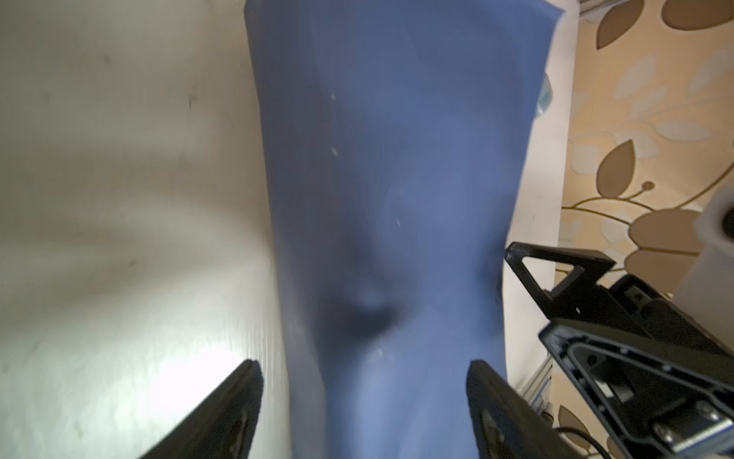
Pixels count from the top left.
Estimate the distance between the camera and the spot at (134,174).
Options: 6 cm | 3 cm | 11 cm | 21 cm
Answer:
11 cm
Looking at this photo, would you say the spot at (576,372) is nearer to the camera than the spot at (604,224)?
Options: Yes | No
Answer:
Yes
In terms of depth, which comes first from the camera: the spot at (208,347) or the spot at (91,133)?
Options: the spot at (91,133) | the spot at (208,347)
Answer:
the spot at (91,133)
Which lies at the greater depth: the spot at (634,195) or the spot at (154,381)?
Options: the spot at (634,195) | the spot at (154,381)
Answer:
the spot at (634,195)
